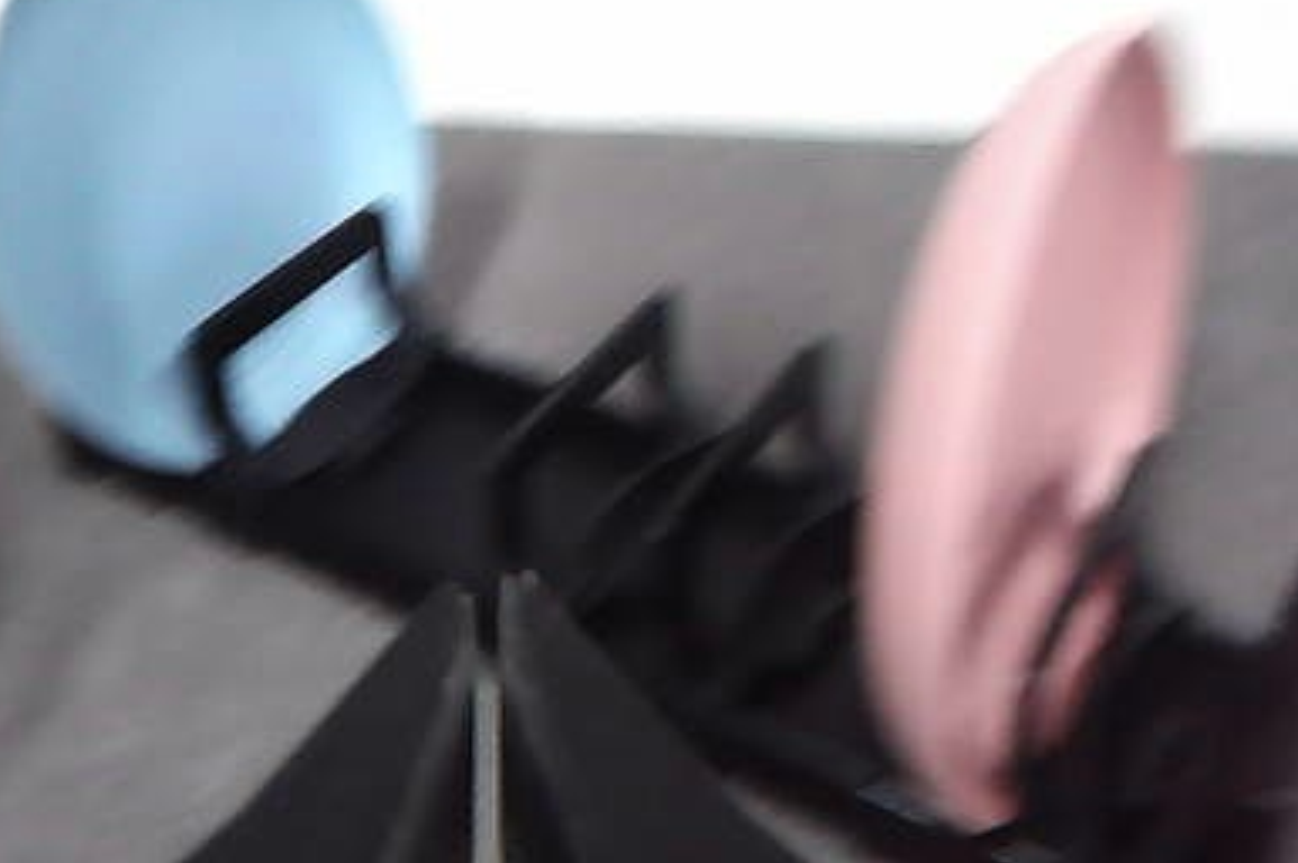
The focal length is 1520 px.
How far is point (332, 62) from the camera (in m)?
0.578
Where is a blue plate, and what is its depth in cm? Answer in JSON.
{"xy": [187, 102], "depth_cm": 54.2}
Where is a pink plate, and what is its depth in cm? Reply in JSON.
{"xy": [1070, 257], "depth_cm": 42.9}
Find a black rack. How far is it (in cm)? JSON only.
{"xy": [433, 466], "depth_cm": 54.3}
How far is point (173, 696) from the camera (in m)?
0.466
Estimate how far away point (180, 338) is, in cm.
53.6
